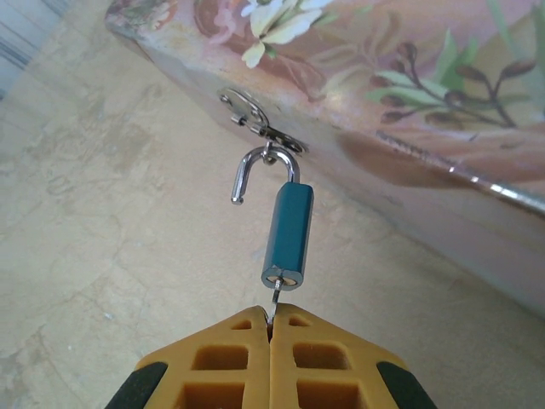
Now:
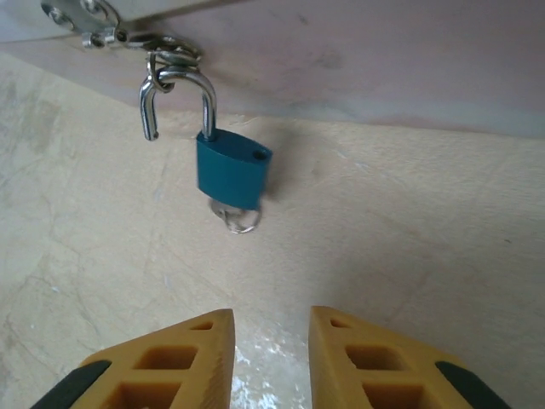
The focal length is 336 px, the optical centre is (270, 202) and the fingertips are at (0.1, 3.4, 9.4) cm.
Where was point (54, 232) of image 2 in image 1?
[121, 256]
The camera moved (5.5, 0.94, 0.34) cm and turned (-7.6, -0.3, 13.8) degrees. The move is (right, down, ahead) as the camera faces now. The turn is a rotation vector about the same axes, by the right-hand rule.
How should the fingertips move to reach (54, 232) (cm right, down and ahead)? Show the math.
In image 1: (121, 256)
Lens distortion: small
Without the rotation = (121, 256) rotated by (7.6, 0.3, -13.8) degrees = (137, 244)
Disparity in x = 137 - 54 = 83 px
Pixels from centre = 137 - 270 = -133 px
Depth = (focal length · move right - pixels from centre · move ahead) / disparity = (336 · 5.5 - (-133) · 0.34) / 83 = (1848 - (-45.22)) / 83 = 1893.22 / 83 = 22.8 cm
Right of the camera = (x - centre x) · depth / focal length = (54 - 270) · 22.8 / 336 = -14.7 cm
Down from the camera = (y - centre y) · depth / focal length = (232 - 202) · 22.8 / 336 = 2.0 cm
From the fingertips = (right, down, depth) - fingertips = (-14.7, 2.0, 22.8) - (0.1, 3.4, 9.4) = (-14.8, -1.4, 13.4) cm
Would closing now pinch that exact spot? no
